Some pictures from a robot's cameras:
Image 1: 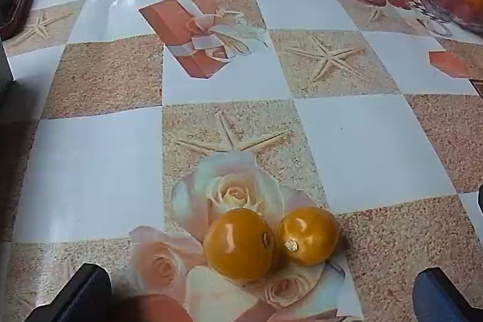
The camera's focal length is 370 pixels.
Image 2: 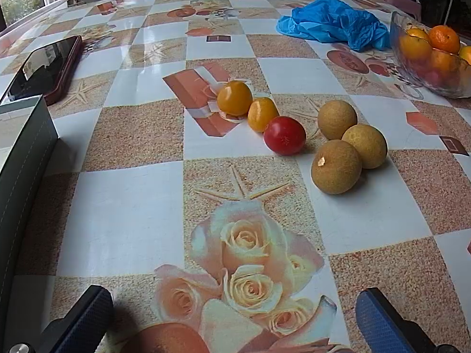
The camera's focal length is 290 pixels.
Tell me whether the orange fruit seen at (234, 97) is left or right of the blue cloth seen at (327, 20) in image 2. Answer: Left.
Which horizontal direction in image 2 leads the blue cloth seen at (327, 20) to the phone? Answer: Left.
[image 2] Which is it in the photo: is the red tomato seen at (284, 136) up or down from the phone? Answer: Down.
